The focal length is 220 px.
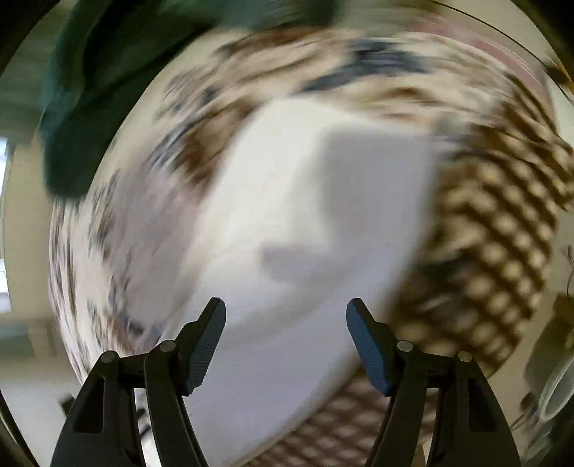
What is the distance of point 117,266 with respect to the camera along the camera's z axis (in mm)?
209

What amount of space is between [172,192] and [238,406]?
187 mm

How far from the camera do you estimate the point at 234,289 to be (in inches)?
5.56

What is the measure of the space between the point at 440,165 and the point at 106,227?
370 mm

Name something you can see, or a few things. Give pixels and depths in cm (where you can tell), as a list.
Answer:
- brown checked cloth (502,234)
- dark green fabric (107,89)
- pants (294,223): 13.0 cm

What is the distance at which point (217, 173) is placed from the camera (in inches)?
6.12

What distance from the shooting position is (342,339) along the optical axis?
0.114 meters

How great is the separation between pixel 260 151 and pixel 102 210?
280 millimetres

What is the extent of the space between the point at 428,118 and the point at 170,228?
0.695 feet

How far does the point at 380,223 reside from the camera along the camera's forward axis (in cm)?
11.2

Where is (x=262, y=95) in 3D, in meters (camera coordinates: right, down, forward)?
(-0.019, -0.119, 0.148)

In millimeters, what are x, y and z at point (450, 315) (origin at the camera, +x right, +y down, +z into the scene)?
(91, 40, 92)

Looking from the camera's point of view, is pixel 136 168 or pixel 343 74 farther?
pixel 136 168

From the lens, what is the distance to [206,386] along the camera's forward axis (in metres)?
0.145

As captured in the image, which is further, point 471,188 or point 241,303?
point 241,303

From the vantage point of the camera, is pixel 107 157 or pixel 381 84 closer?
pixel 381 84

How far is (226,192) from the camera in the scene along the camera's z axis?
0.495ft

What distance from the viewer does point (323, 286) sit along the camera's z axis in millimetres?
121
